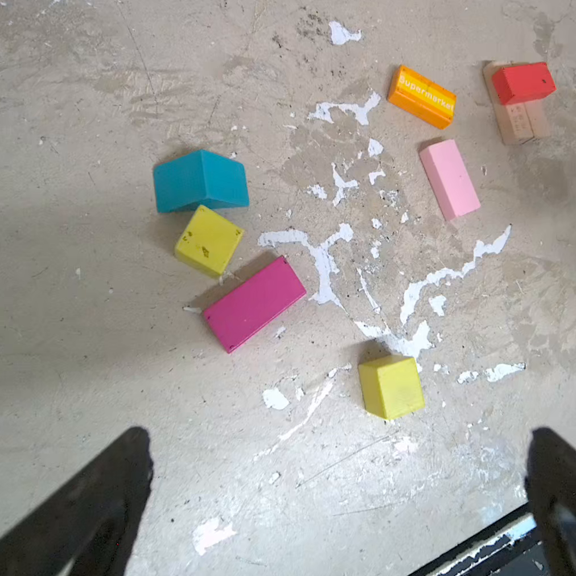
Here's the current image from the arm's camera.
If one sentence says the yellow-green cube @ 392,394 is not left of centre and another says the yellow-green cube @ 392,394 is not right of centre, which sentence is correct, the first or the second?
the first

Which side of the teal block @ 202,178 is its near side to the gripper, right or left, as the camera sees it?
right

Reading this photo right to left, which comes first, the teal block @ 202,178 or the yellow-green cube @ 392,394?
the yellow-green cube

